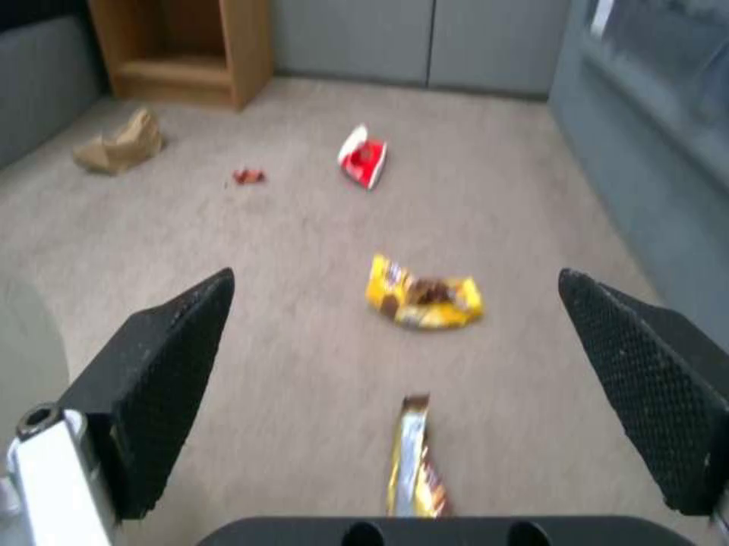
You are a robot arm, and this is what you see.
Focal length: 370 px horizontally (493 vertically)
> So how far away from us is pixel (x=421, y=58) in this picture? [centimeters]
115.3 cm.
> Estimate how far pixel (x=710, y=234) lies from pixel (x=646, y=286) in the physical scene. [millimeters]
105 mm.
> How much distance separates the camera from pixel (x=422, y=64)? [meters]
1.158 m.
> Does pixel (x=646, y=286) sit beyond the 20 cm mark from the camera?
Yes.
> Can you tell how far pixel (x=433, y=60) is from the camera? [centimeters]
115.3 cm.
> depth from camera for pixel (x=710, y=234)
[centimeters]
47.5 cm.
